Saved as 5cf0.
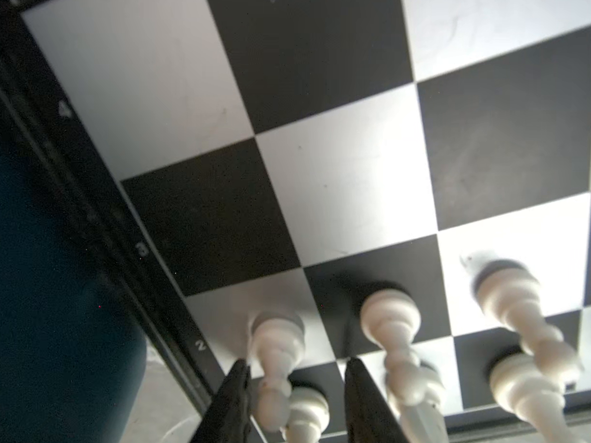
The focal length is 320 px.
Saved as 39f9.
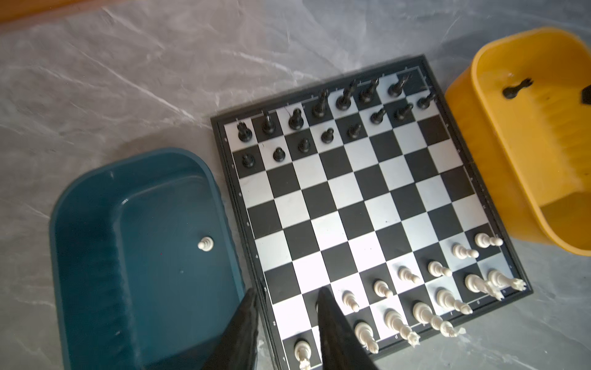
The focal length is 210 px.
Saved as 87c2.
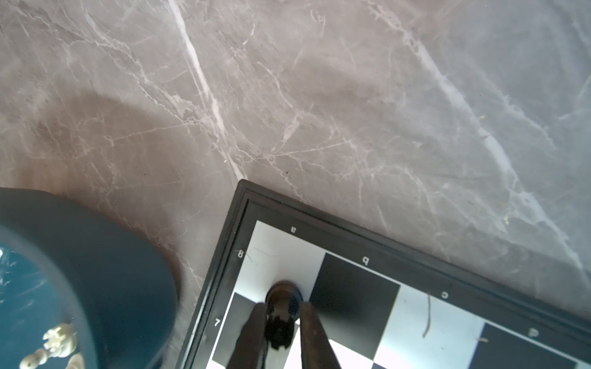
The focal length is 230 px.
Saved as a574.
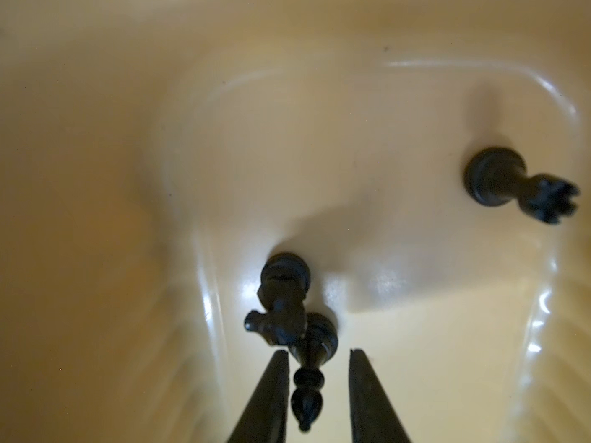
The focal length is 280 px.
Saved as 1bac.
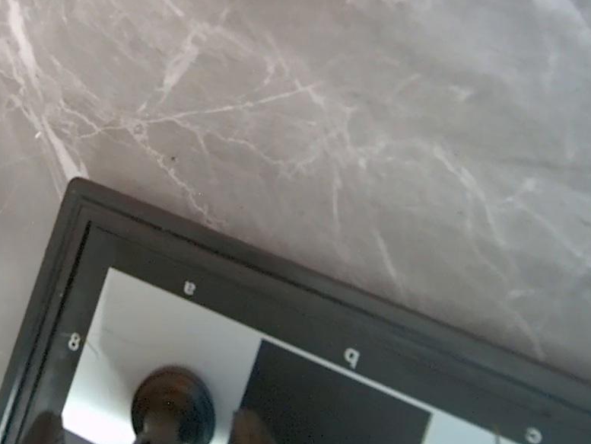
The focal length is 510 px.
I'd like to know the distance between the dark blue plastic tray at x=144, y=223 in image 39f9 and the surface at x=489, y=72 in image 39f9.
The distance is about 53.0 cm.
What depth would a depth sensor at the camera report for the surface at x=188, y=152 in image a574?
9.2 cm or so.
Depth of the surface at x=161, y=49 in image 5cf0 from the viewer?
It's about 6.4 cm away.
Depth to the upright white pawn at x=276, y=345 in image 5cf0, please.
Its depth is about 9.3 cm.
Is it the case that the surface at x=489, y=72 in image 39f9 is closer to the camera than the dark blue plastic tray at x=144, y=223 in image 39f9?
No.
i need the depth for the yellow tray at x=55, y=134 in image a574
Depth: 5.8 cm.
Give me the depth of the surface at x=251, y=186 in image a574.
About 9.5 cm.
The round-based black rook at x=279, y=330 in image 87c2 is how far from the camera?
8.2 cm from the camera.
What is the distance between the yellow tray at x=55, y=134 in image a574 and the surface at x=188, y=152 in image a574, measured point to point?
Close to 3.6 cm.
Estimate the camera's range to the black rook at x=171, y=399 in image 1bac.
It's 10.8 cm away.
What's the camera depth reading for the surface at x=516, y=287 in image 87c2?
12.0 cm from the camera.
